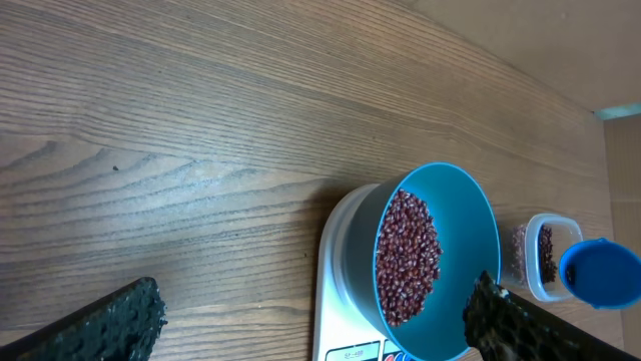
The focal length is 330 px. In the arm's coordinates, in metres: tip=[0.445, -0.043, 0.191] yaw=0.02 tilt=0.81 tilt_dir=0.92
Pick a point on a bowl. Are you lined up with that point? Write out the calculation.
Bowl: at (471, 231)
Where the gripper would land if it went straight down: (183, 252)
Gap right in the picture ≈ 0.262 m
Gap up in the picture ≈ 0.021 m
Picture right, in the arm's axes = (cos(yaw), sin(yaw)) = (cos(0.02), sin(0.02)) = (1.000, 0.020)
Picture up, in the arm's axes = (-sin(yaw), cos(yaw)) = (-0.020, 1.000)
Move = gap right · picture right + gap up · picture up = 0.262 · (1.000, 0.020) + 0.021 · (-0.020, 1.000) = (0.262, 0.026) m
Target = tip + move = (0.445, -0.043) + (0.262, 0.026) = (0.707, -0.017) m
Length of the move = √(0.262² + 0.026²) = 0.263 m
Lined up (within 0.02 m)? 0.263 ≥ 0.02, so no
